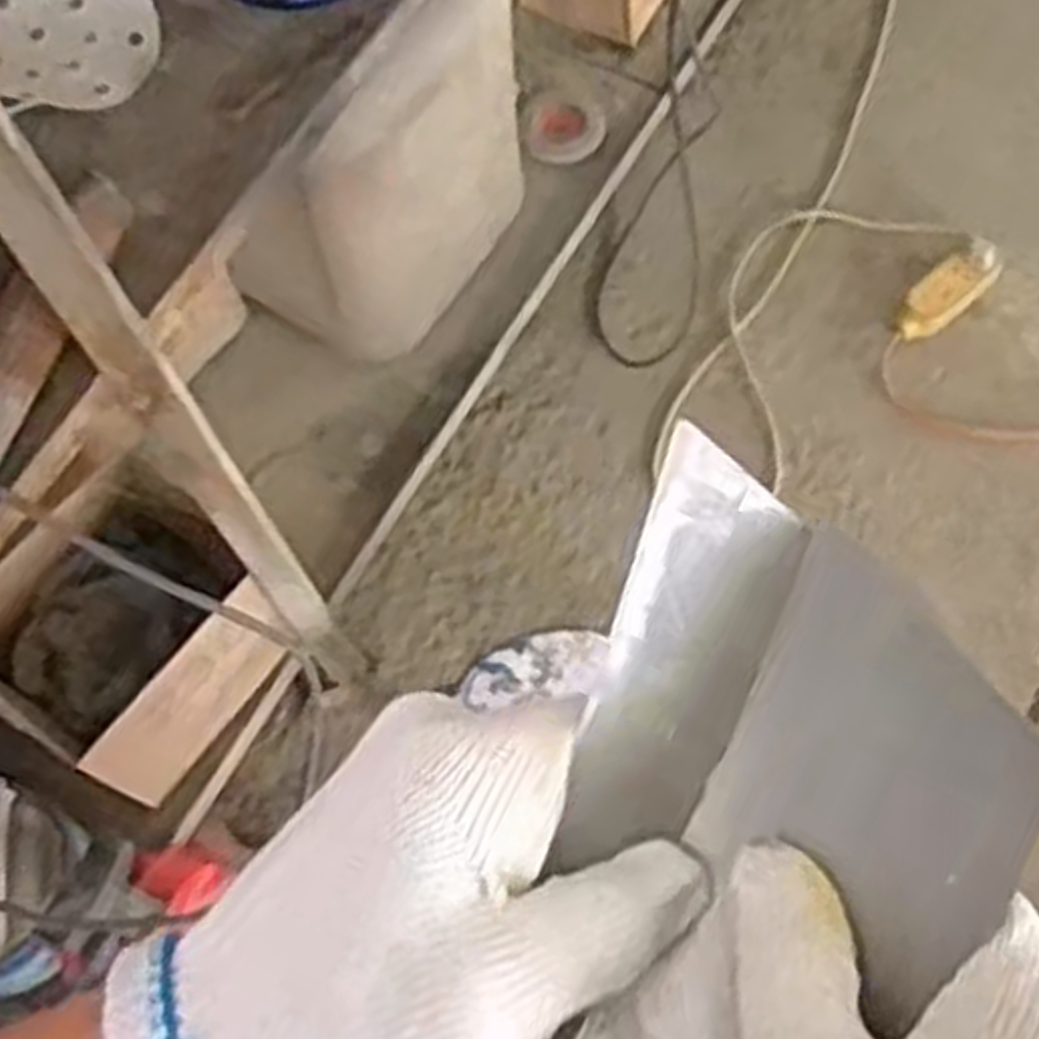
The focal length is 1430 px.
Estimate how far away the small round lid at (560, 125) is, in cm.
160.1
